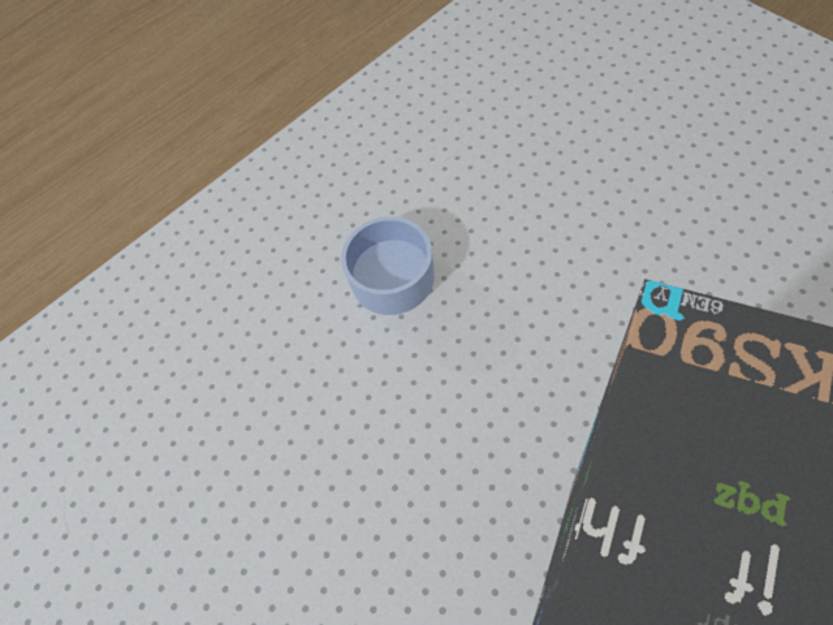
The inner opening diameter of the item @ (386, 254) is 4.8cm.
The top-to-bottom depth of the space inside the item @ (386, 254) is 2.0cm.
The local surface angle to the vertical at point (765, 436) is 90 deg.
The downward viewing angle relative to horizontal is 61 deg.
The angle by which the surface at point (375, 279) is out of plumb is 90 deg.
